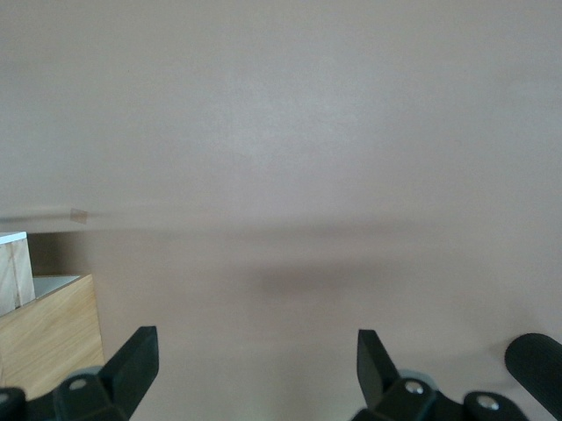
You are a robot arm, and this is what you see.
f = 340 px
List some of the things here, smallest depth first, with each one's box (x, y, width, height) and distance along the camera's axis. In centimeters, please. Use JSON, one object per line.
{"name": "light wooden box", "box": [0, 232, 35, 84], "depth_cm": 46.4}
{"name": "light wooden box", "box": [0, 275, 104, 124], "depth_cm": 51.2}

